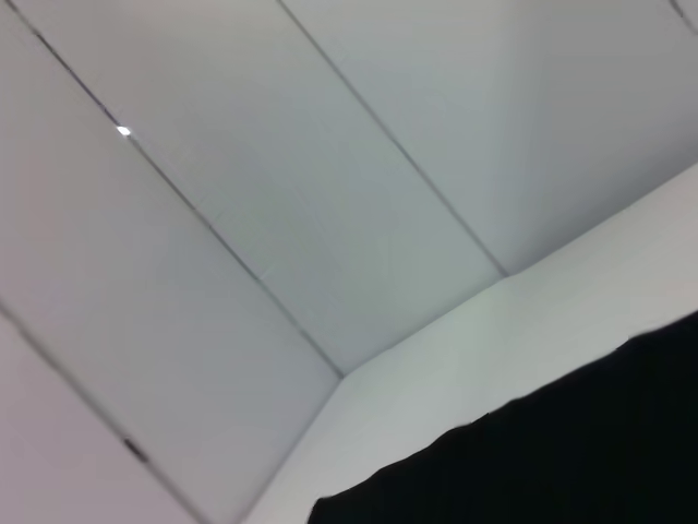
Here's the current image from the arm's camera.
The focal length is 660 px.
the depth at the spot at 256,497?
(a) 1.05 m
(b) 0.26 m
(c) 0.66 m
(d) 0.41 m
Answer: (a)
Based on this photo, what's the distance between the spot at 256,497 and the spot at 344,285?
(a) 0.09 m
(b) 0.38 m
(c) 0.78 m
(d) 0.19 m
Answer: (b)
Please tell me the depth of the spot at 358,119 as seen from the camera.
(a) 1.02 m
(b) 2.02 m
(c) 0.51 m
(d) 3.99 m
Answer: (a)
distance camera the spot at 344,285
(a) 0.73 m
(b) 1.19 m
Answer: (b)
